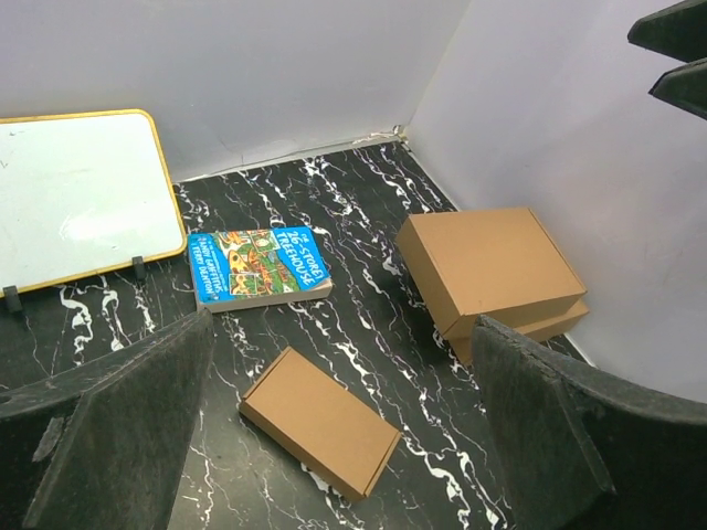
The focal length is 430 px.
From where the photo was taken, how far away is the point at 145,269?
623 millimetres

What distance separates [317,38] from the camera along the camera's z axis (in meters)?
0.703

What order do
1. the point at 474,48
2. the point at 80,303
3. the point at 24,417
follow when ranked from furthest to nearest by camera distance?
1. the point at 474,48
2. the point at 80,303
3. the point at 24,417

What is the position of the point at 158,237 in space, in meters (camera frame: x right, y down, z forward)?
(-0.266, -0.043, 0.613)

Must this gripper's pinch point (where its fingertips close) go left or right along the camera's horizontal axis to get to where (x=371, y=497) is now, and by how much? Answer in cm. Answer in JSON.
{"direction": "right", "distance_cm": 3.4}

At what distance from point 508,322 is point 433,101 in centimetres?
54.8

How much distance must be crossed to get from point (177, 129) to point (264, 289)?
301mm

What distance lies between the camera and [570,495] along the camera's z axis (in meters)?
0.082

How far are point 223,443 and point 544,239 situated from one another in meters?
0.595

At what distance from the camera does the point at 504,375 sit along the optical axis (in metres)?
0.115

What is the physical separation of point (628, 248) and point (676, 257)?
6.8cm

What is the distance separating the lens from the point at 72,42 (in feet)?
1.687

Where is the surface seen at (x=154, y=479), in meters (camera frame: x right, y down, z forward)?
(-0.046, 0.051, 0.103)

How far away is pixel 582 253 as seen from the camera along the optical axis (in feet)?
2.522

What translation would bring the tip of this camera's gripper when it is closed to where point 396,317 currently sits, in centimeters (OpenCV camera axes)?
(8.4, 6.2, 55.6)

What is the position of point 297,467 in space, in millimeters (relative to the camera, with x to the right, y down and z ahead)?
(-59, 246, 530)

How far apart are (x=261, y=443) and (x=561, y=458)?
50.5cm

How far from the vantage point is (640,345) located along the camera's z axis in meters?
0.735

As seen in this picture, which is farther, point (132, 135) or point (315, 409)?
point (132, 135)

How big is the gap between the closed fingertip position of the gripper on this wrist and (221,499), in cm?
43.8

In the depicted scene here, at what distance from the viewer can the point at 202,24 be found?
583mm

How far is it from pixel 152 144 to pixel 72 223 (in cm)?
15.4

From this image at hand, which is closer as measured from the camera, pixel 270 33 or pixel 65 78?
pixel 65 78

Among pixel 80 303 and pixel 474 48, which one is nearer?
pixel 80 303

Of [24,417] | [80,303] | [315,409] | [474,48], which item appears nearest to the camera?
[24,417]

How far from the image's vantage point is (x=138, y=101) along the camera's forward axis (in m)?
0.618

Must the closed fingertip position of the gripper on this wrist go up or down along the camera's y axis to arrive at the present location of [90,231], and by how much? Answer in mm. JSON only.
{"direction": "up", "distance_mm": 67}
